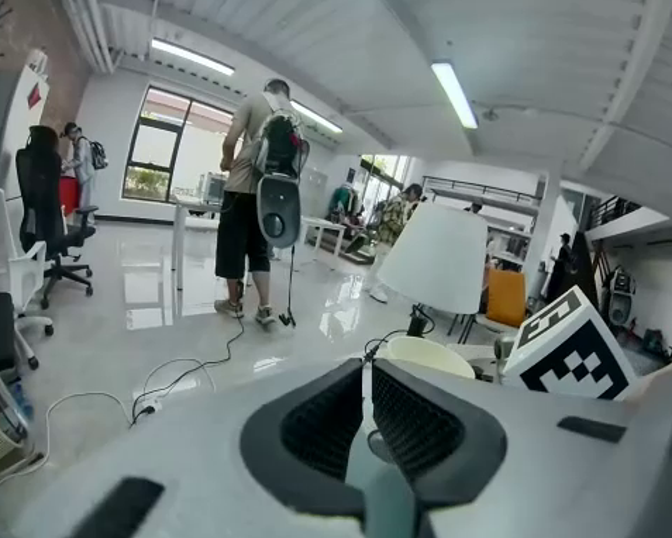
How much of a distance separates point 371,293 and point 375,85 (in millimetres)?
2976

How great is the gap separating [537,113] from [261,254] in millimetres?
3246

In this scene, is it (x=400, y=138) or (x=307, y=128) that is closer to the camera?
(x=400, y=138)

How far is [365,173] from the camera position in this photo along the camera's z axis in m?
5.38

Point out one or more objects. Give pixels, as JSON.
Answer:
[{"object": "red-and-white sheet", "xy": [35, 96]}]

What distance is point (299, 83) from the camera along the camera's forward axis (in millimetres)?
2532

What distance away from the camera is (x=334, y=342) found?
1633 mm

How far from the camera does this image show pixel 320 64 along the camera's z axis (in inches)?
85.16

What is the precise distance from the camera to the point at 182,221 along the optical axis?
160.0cm

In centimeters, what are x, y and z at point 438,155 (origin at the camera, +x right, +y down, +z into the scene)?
(202.4, -228.5, 360.9)

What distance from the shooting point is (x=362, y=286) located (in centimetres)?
306.3

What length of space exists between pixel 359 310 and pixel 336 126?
331.9cm

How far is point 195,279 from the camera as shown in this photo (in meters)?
2.02

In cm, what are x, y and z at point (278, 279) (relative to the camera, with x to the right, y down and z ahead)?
(-71.4, 13.3, 262.3)

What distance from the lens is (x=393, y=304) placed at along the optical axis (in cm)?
264.0

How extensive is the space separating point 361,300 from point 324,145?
4.27 meters

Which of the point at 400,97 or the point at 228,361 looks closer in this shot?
the point at 228,361

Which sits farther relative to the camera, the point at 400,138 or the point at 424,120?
the point at 400,138
